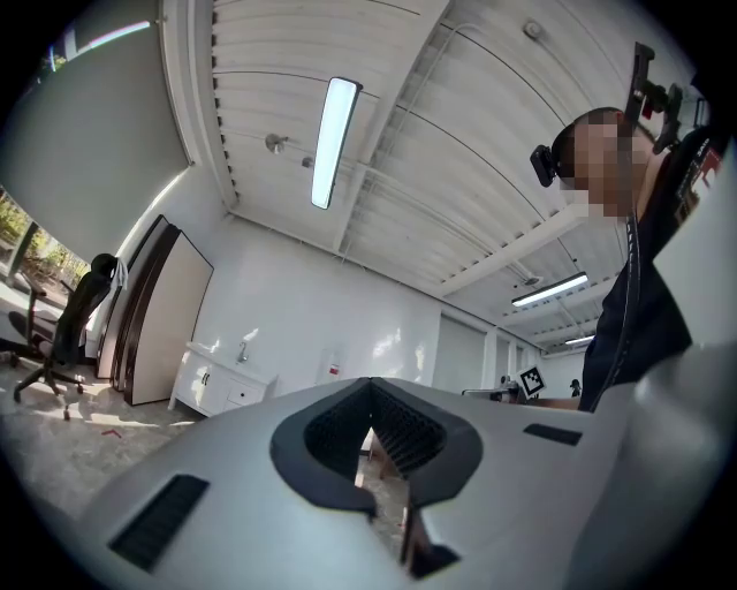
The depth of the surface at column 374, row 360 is 2.48 m.
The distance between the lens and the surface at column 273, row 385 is 1.93 m.
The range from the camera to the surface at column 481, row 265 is 2.20 m.
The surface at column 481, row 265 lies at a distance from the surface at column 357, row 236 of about 1.86 m.
